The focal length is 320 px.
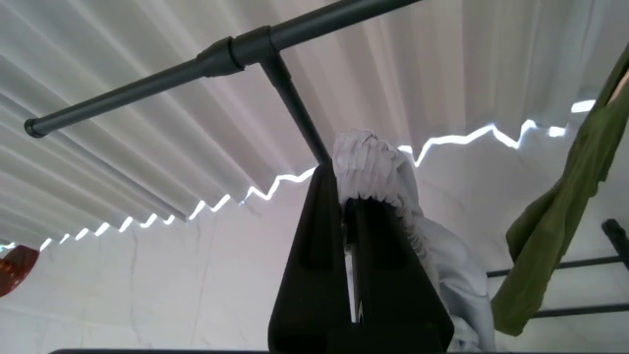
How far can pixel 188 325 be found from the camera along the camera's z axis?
4.788 ft

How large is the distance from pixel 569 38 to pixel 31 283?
3.01 m

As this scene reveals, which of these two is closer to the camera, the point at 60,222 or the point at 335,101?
the point at 335,101

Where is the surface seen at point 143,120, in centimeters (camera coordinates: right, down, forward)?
(-66.8, -23.7, 125.6)

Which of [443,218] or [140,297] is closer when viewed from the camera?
[443,218]

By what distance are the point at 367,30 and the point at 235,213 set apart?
1.14 m

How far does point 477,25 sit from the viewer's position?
3.359ft

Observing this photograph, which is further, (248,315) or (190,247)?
(190,247)

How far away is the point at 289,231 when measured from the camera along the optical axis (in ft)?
5.02

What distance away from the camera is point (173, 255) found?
1717mm

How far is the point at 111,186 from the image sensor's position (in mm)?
1607

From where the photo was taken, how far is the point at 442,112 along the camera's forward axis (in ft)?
4.42

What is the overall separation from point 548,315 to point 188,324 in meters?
1.43

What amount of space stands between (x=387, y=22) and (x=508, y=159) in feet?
2.64

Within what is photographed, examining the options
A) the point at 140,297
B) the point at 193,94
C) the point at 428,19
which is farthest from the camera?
the point at 140,297

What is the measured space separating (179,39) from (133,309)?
1.36 metres

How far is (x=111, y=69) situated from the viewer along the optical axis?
1.08 meters

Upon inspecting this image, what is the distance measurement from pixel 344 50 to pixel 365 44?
0.236 ft

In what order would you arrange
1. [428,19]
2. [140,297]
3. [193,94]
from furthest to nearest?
[140,297] → [193,94] → [428,19]

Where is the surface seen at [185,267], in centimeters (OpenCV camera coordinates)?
(-65.8, 45.7, 164.6)

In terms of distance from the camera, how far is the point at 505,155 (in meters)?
1.36

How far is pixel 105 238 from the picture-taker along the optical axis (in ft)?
6.49

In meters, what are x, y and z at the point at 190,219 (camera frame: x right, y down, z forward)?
(-0.697, 0.228, 1.816)
